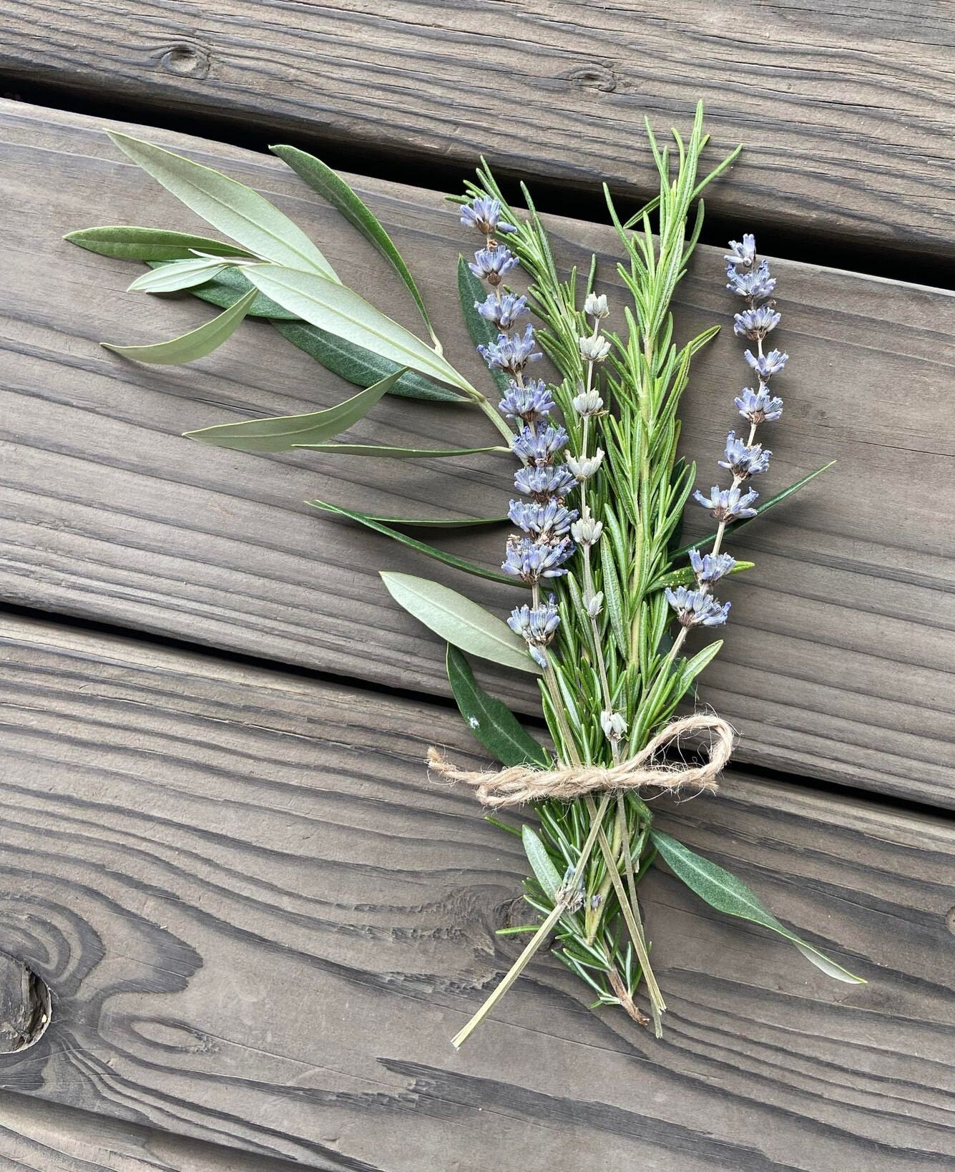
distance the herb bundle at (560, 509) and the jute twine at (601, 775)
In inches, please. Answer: 2.8 in.
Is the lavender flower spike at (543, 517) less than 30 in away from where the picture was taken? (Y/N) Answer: Y.
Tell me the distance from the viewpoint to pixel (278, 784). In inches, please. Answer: 14.4 in.
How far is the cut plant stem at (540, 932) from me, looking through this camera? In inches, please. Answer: 12.5 in.
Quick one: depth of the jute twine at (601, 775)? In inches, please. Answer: 12.6 in.
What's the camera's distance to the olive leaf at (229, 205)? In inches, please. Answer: 13.5 in.
